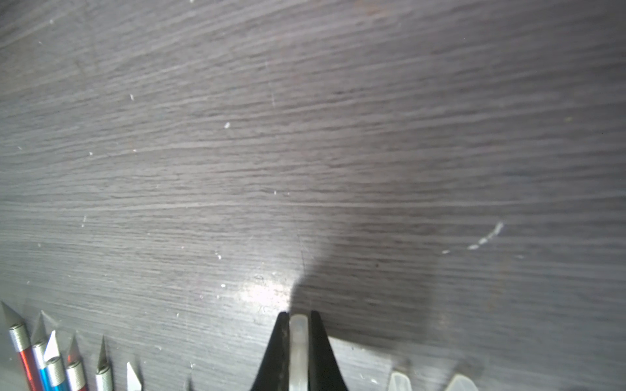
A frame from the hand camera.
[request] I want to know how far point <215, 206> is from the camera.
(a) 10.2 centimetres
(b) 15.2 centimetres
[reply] (a)
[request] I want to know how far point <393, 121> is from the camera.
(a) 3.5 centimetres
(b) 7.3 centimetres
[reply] (b)
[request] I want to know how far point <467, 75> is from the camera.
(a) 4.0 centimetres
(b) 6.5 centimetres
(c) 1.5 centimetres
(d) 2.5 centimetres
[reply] (b)
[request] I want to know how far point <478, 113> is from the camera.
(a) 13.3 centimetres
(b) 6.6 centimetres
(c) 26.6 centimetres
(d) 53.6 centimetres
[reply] (b)
